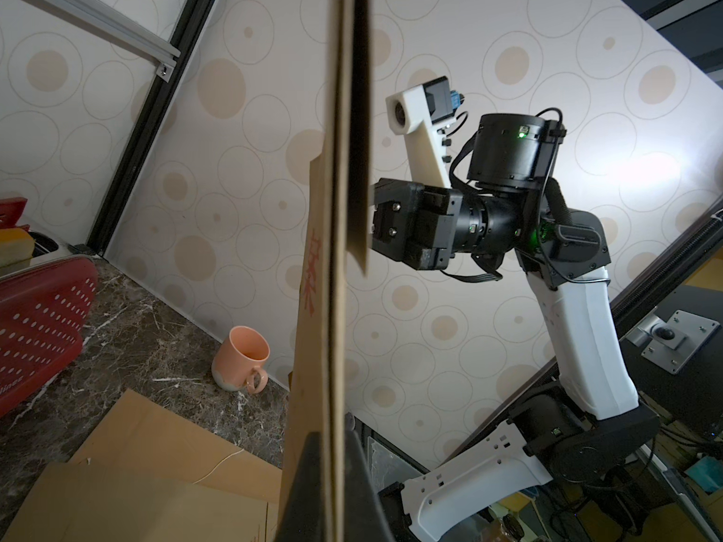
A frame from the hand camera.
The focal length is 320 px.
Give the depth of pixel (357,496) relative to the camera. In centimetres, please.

6.7 cm

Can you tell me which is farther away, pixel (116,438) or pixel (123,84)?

Pixel (123,84)

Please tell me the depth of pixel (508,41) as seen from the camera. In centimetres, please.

60.5 cm

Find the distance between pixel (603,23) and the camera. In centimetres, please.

59.7 cm

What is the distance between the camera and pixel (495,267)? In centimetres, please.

35.6 cm

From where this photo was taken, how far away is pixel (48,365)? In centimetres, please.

38.9 cm

